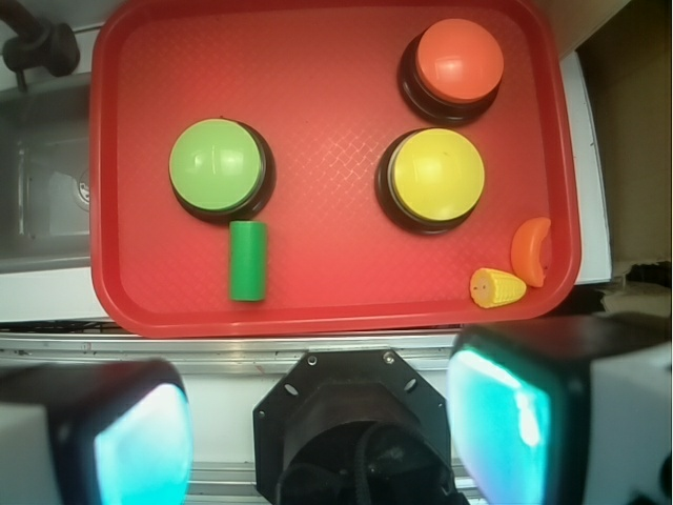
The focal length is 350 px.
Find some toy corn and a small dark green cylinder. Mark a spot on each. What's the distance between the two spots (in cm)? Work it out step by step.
Toy corn: pixel (496, 287), depth ≈ 27.9 cm
Small dark green cylinder: pixel (247, 260), depth ≈ 26.8 cm
Difference across the image ≈ 20.2 cm
Depth difference = 27.9 - 26.8 = 1.1 cm
Straight-line distance = sqrt(difference across the image^2 + depth difference^2) = sqrt(20.2^2 + 1.1^2) = 20.2 cm
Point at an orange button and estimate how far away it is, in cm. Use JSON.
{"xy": [460, 62], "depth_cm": 27.1}
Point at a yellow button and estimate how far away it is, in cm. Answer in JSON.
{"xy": [436, 175], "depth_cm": 26.6}
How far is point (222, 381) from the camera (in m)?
0.29
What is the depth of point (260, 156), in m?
0.27
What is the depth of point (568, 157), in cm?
29.9
